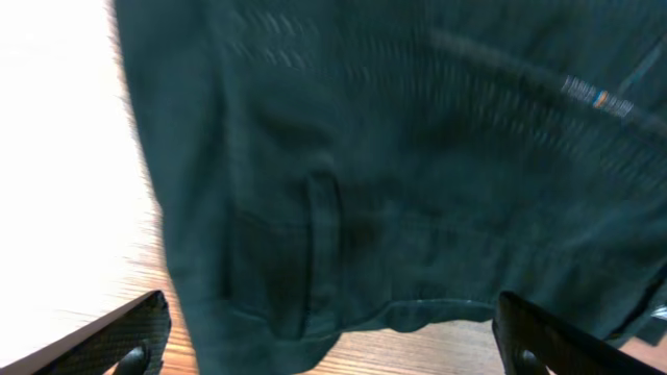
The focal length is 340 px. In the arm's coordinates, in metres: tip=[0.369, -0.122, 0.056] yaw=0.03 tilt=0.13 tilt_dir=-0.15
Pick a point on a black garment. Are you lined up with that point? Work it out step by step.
Black garment: at (406, 159)
Where the gripper would land: (314, 195)
Error right in the image ~ 0.041 m
Error up in the image ~ 0.017 m
Image right, in the arm's axes = (cos(yaw), sin(yaw)) = (cos(0.03), sin(0.03)) = (1.000, 0.030)
Image up, in the arm's axes = (-sin(yaw), cos(yaw)) = (-0.030, 1.000)
Move = error right * image right + error up * image up = 0.041 * (1.000, 0.030) + 0.017 * (-0.030, 1.000) = (0.040, 0.018) m
New position = tip + move = (0.369, -0.122) + (0.040, 0.018) = (0.409, -0.104) m
Distance to move = sqrt(0.040**2 + 0.018**2) = 0.044 m
Lined up (within 0.02 m)? 0.044 >= 0.02, so no
